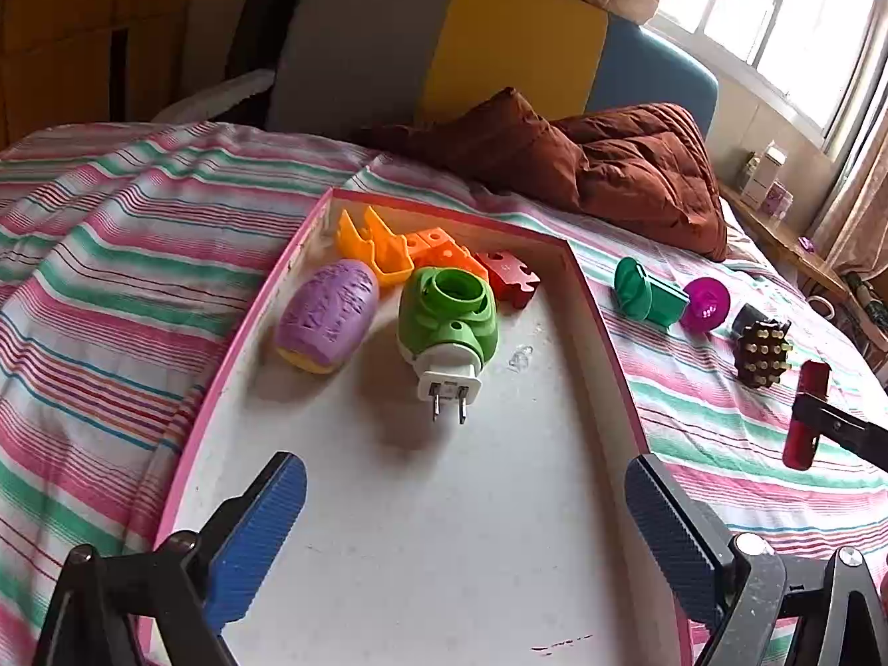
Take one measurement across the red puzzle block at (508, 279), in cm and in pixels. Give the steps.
True span ≈ 5.0 cm
Endpoints: (479, 252), (531, 299)
Span in the image = √((531 - 479)² + (299 - 252)²) = 70 px
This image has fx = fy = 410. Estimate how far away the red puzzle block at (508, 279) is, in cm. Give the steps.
Distance = focal length · true span / span in the image = 410 · 5.0 / 70 = 29.3 cm
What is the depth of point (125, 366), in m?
0.163
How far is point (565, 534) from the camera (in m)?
0.166
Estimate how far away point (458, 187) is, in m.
0.416
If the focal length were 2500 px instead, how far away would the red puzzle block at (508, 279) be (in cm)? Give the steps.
Distance = focal length · true span / span in the image = 2500 · 5.0 / 70 = 178.6 cm
